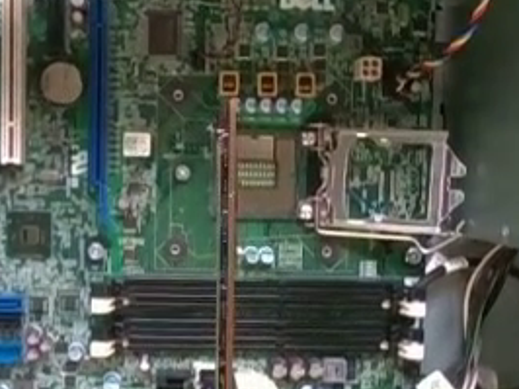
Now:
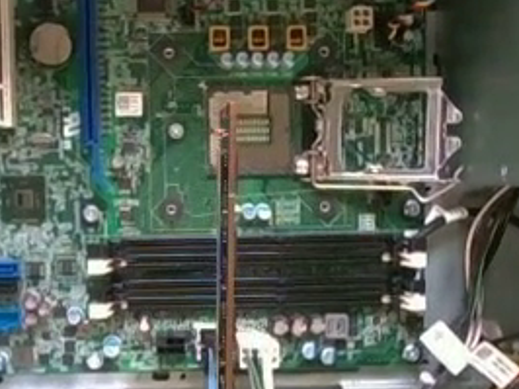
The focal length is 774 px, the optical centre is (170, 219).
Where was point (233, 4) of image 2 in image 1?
[243, 49]
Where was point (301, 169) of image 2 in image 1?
[305, 214]
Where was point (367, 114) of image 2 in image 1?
[372, 162]
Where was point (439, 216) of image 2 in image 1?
[440, 265]
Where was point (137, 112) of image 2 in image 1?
[145, 152]
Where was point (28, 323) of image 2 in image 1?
[29, 358]
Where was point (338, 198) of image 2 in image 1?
[340, 244]
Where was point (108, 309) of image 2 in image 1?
[109, 347]
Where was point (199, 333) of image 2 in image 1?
[199, 373]
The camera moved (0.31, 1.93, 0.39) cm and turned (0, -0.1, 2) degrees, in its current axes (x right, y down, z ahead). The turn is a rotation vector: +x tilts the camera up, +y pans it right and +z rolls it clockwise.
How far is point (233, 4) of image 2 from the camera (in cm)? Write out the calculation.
Match in image 1: (243, 49)
Lens distortion: small
With the camera's turn undone = (243, 49) rotated by (0, 0.1, -2) degrees = (238, 47)
Shift in y = 47 − 4 = 43 px
Pixels from centre = 47 − 219 = -172 px
Depth = (focal length × move down − pixels from centre × move ahead) / shift = (774 × 1.93 − (-172) × 0.39) / 43 = (1493.82 − (-67.08)) / 43 = 1560.9 / 43 = 36.3 cm
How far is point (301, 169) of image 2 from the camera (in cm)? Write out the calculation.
Match in image 1: (305, 214)
Lens distortion: small
With the camera's turn undone = (305, 214) rotated by (0, 0.1, -2) degrees = (306, 209)
Shift in y = 209 − 169 = 40 px
Pixels from centre = 209 − 219 = -10 px
Depth = (focal length × move down − pixels from centre × move ahead) / shift = (774 × 1.93 − (-10) × 0.39) / 40 = (1493.82 − (-3.9)) / 40 = 1497.72 / 40 = 37.4 cm
